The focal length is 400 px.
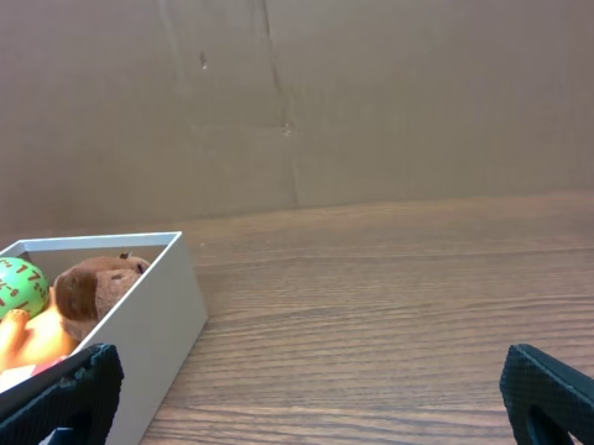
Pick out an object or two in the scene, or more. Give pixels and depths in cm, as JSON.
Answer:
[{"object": "brown cardboard wall", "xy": [410, 100], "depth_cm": 55.5}]

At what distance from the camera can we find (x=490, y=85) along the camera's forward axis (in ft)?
1.747

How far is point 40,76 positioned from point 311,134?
1.366ft

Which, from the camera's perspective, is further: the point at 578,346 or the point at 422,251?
the point at 422,251

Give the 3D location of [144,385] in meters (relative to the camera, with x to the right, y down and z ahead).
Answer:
(-0.116, 0.124, 0.308)

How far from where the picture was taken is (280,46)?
54.5 centimetres

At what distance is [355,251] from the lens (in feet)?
1.658

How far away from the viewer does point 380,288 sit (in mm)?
428

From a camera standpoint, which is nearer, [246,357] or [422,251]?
[246,357]

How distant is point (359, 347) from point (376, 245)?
182 millimetres

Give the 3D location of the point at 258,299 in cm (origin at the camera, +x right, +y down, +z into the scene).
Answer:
(-4.2, 8.5, 44.2)

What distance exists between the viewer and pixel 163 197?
67.3 centimetres

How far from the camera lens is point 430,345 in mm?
344

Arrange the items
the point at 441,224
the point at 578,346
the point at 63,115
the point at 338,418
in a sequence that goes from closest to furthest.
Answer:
the point at 338,418 → the point at 578,346 → the point at 441,224 → the point at 63,115

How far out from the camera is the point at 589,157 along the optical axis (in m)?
0.557

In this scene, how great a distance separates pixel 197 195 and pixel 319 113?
0.797 feet

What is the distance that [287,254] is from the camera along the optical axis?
1.718ft

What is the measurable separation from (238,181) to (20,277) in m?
0.346
